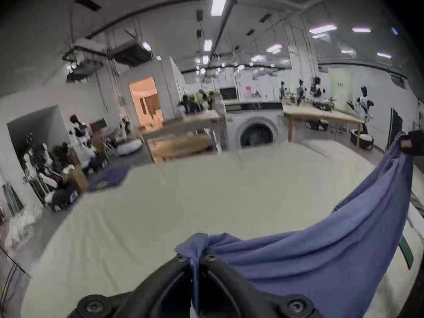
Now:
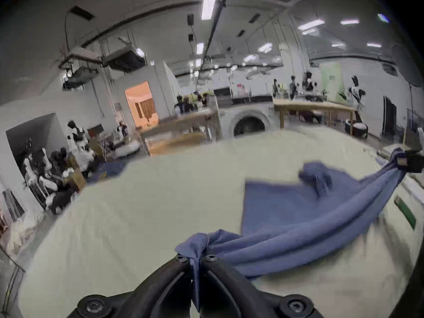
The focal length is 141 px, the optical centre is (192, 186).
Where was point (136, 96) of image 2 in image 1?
[141, 91]
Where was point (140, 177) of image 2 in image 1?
[141, 190]
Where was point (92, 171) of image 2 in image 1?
[93, 169]
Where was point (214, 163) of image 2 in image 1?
[221, 181]
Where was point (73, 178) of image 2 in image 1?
[74, 175]
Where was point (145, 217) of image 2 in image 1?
[147, 244]
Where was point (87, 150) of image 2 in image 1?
[89, 146]
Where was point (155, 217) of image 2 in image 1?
[157, 246]
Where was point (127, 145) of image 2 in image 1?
[129, 143]
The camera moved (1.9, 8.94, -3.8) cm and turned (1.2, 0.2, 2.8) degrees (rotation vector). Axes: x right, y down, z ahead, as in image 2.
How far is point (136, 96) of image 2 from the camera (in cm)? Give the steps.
Same point in image 1: (141, 91)
Lens distortion: too large to triangulate
Depth: about 496.7 cm
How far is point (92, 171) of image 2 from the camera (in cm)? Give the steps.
Same point in image 1: (93, 169)
Lens distortion: too large to triangulate
Depth: about 284.3 cm
